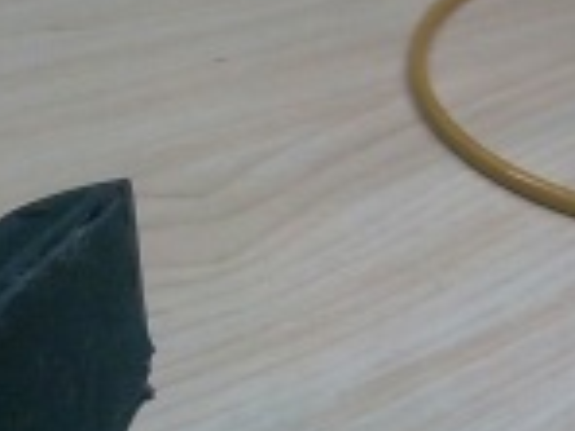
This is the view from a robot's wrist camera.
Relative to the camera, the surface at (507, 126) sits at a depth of 8.9 inches.
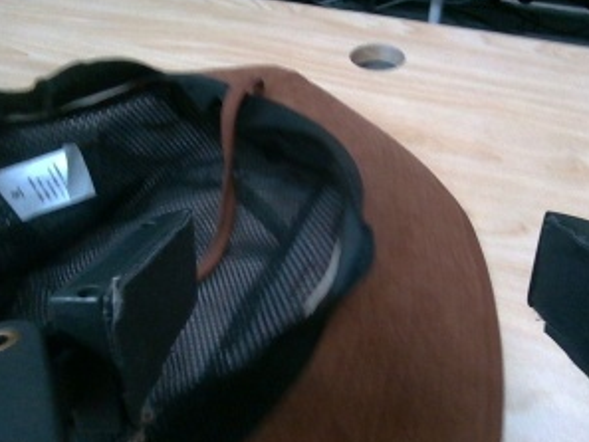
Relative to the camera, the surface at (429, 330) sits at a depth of 7.6 inches.
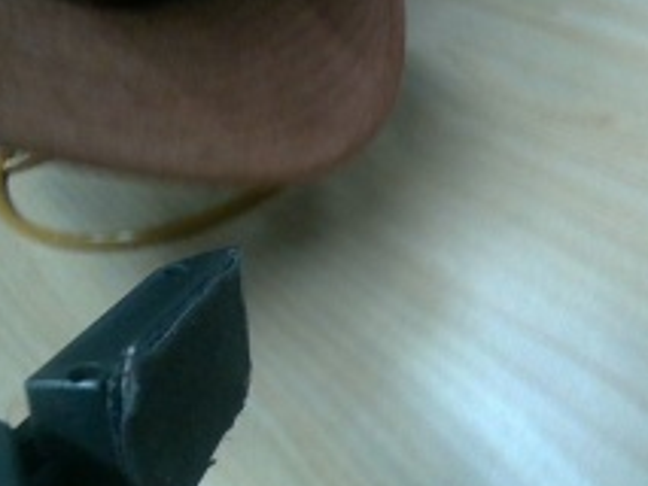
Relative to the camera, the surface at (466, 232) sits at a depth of 8.9 inches.
